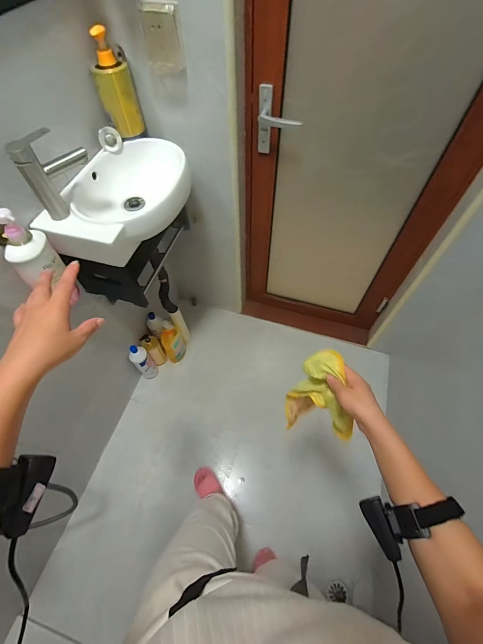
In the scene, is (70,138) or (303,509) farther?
(303,509)

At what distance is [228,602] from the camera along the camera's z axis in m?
0.27

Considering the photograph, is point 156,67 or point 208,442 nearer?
point 156,67

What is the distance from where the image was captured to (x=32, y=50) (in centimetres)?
62.5

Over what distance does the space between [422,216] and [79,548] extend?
1663 millimetres

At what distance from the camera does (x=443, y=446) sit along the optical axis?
1069 millimetres

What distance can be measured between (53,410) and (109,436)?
0.29 metres

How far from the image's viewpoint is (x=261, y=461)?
128.2 centimetres

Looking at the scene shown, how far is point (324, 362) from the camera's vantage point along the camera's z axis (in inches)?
20.75

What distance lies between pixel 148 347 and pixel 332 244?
3.060 feet

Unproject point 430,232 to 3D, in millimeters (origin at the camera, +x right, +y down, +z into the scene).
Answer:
(639, -302, 1009)

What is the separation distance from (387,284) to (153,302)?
1.03 m

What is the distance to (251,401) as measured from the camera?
135.2 centimetres

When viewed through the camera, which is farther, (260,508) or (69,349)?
(260,508)

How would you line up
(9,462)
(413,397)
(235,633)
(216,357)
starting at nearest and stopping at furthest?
(235,633)
(9,462)
(413,397)
(216,357)

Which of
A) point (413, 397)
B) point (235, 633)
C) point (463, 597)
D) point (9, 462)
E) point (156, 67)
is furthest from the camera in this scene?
point (413, 397)

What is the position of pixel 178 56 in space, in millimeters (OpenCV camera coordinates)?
(-154, -653, 732)

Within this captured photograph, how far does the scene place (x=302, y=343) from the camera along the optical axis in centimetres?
153.0

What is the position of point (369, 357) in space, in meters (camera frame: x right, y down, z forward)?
(0.661, 0.183, 1.536)

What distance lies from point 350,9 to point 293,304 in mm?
1140

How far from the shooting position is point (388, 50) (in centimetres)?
87.3

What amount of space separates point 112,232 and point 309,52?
3.343ft

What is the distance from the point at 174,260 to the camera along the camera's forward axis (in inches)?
59.48
